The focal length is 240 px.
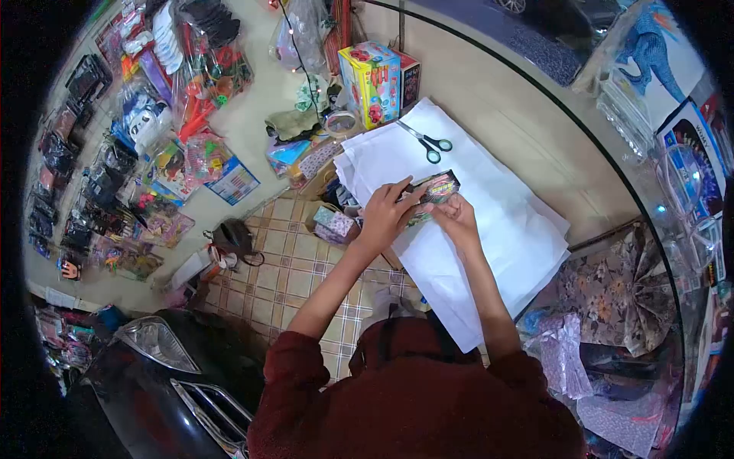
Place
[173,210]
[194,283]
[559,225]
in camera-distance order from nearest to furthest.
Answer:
[559,225] → [173,210] → [194,283]

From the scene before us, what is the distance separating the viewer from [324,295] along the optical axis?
377 mm

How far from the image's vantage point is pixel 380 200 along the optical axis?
39.1 centimetres

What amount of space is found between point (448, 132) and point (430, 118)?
0.193 ft

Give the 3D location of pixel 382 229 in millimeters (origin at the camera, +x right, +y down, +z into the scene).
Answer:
(0, 3, 386)

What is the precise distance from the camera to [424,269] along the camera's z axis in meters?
0.465

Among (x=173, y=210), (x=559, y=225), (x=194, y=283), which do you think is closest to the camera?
(x=559, y=225)

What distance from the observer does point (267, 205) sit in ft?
5.289

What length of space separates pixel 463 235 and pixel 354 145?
0.322 metres

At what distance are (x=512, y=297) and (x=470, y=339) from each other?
12.5 centimetres

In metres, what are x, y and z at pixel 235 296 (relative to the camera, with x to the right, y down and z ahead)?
(-1.048, 0.490, 1.391)

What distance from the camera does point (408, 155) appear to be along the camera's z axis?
53.9cm

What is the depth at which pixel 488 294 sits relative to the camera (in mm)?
359

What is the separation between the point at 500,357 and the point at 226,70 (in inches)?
45.31

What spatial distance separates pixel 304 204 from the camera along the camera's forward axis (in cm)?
165.1

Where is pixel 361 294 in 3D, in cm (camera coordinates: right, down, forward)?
(-13.0, 41.0, 140.4)

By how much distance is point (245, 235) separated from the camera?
1.497m

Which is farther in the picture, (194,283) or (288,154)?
(194,283)

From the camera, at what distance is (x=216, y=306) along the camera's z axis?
1339 millimetres

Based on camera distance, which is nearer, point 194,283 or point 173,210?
point 173,210

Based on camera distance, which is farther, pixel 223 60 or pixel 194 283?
pixel 194 283

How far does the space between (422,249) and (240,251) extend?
149.0cm

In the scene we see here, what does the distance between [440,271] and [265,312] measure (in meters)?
1.371
